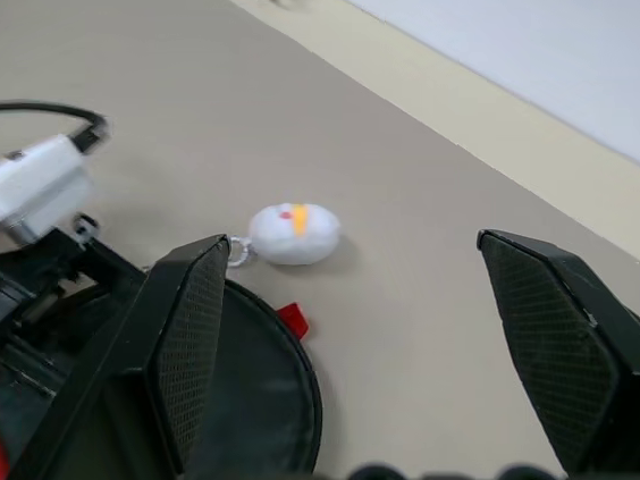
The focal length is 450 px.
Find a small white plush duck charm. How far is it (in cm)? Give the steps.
Pixel: (287, 233)
Edge pixels: (250, 235), (338, 232)
Span in the image = √((338 - 250)² + (235 - 232)²) = 88 px
True span ≈ 5.8 cm
Depth = focal length × true span / span in the image = 450 × 5.8 / 88 = 29.7 cm
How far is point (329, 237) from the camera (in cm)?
29.5
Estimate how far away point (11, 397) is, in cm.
20.0
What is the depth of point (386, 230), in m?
0.356
